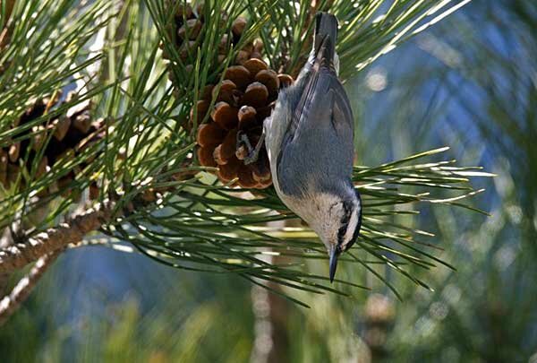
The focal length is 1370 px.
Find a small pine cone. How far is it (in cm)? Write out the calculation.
Position in the image: (235, 116)
Edge pixels: (226, 181), (255, 43)
Size in pixels = √((255 - 226)² + (181 - 43)²) = 141 px
True size ≈ 5.8 cm
Distance = focal length × true size / size in pixels = 1370 × 5.8 / 141 = 56.4 cm
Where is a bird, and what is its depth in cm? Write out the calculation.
Position in the image: (315, 146)
Edge pixels: (315, 17), (331, 280)
Size in pixels = √((331 - 315)² + (280 - 17)²) = 263 px
True size ≈ 12.0 cm
Distance = focal length × true size / size in pixels = 1370 × 12.0 / 263 = 62.5 cm
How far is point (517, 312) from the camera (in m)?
0.77
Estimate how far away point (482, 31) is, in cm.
85.0
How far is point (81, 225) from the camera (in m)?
0.57
